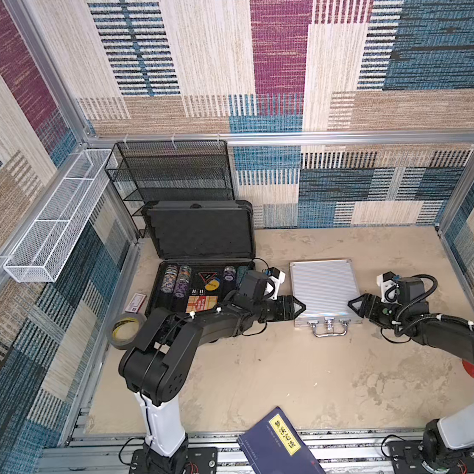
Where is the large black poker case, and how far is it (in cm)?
(202, 250), 106.9 cm
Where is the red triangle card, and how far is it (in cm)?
(206, 276), 107.5 cm
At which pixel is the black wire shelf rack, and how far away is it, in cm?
(140, 175), 107.6 cm
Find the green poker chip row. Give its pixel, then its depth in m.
(242, 274), 1.054 m
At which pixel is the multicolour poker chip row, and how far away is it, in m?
(176, 277), 1.052 m
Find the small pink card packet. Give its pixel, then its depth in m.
(136, 301), 1.027 m
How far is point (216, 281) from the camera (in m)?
1.06
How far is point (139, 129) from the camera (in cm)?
93.9
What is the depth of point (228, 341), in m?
0.95
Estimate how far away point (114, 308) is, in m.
1.07
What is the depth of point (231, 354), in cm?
93.0
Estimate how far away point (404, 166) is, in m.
1.07
